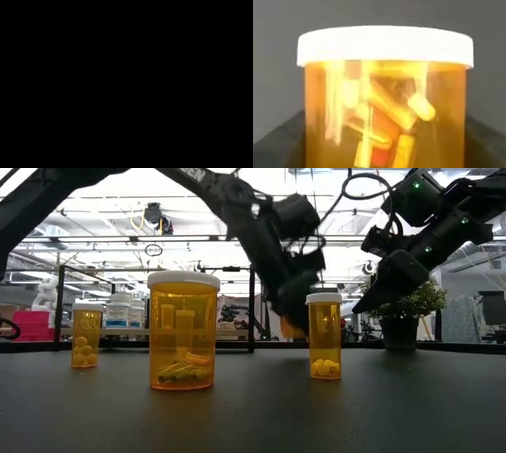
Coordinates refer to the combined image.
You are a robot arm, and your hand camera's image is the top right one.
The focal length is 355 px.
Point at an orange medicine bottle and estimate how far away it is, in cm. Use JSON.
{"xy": [384, 137], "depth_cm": 7.7}
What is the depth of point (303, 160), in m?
0.08
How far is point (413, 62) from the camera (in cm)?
7.9
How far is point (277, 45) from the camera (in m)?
0.15
